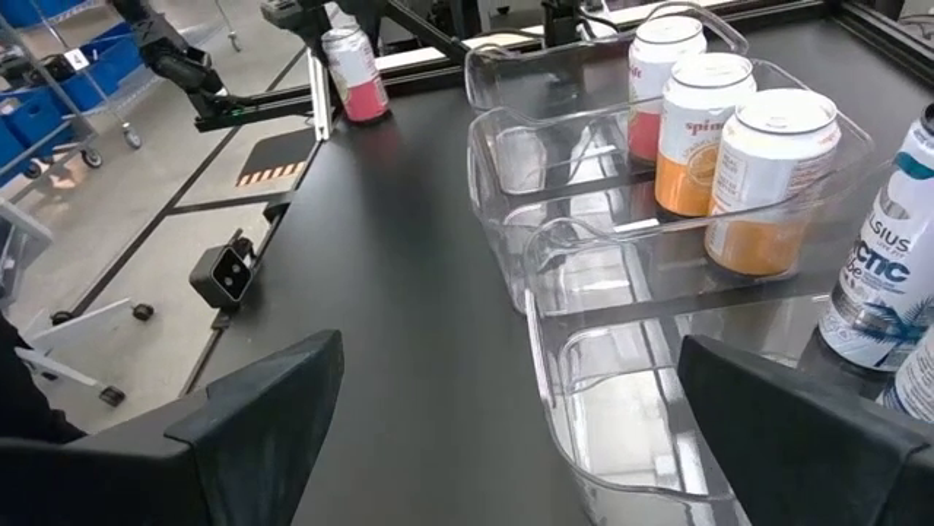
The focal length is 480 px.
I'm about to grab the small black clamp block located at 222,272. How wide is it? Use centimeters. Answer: 5.1 centimeters
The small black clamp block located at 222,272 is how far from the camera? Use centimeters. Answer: 45.1 centimeters
